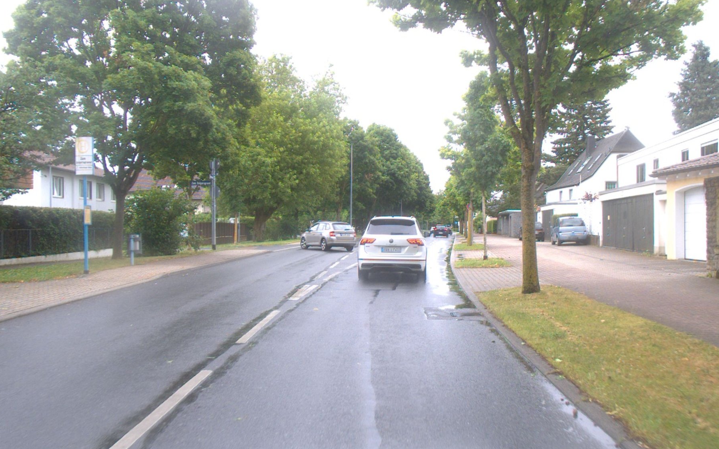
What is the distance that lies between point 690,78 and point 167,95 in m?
54.3

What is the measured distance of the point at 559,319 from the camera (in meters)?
9.34

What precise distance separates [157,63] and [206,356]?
14727mm

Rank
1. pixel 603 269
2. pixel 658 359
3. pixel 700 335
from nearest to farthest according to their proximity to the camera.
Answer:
pixel 658 359 < pixel 700 335 < pixel 603 269

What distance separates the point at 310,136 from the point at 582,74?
38.1m

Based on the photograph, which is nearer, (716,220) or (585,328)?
(585,328)

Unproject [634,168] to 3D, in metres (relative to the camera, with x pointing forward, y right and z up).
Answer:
(50.29, 21.55, 4.22)

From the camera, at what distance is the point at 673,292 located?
1150cm

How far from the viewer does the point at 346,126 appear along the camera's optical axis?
2468 inches

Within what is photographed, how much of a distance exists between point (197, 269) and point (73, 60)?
8.27 metres

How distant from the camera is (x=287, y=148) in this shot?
162ft

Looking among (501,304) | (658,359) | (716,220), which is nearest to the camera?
(658,359)

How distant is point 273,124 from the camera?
48.6m

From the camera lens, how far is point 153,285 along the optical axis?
14697 mm

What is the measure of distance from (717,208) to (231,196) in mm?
33968

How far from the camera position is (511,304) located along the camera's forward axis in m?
11.1

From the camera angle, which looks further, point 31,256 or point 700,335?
point 31,256

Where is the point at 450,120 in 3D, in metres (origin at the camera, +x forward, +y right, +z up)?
(37.69, 5.33, 5.77)

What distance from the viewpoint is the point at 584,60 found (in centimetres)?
1379

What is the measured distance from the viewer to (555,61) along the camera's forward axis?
14.0m

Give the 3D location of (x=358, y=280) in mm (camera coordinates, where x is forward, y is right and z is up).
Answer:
(16071, -29, -1324)

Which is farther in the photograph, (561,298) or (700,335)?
(561,298)

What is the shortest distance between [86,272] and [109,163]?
25.9 ft
